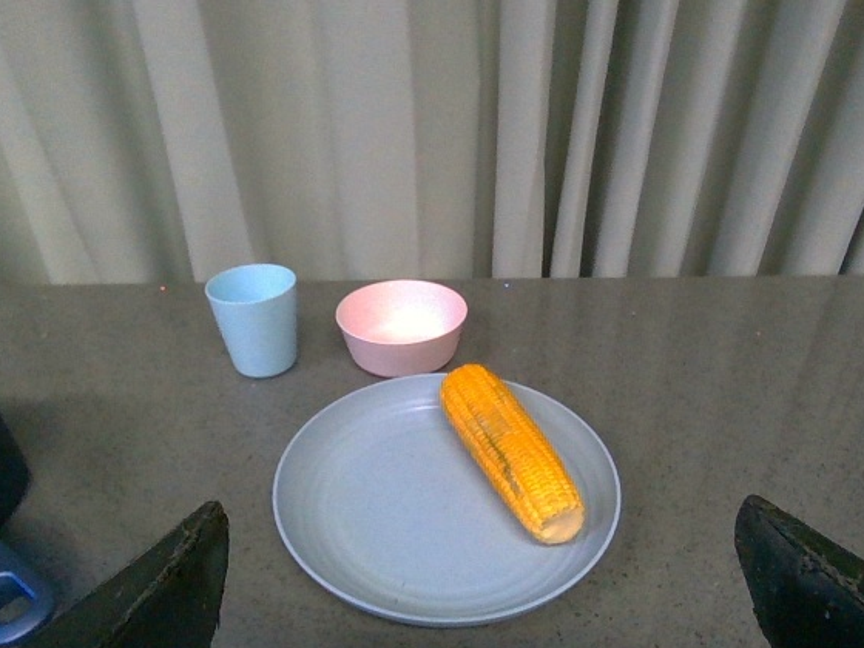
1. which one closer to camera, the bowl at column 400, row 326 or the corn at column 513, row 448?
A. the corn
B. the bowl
A
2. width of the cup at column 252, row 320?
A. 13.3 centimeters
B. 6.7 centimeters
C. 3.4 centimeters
B
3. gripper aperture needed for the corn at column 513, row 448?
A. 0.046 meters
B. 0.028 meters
A
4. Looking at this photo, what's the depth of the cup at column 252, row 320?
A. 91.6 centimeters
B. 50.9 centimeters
B
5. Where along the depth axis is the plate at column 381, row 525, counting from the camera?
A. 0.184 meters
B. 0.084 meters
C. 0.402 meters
C
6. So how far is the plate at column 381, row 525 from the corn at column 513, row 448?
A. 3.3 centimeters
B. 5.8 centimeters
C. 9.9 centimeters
C
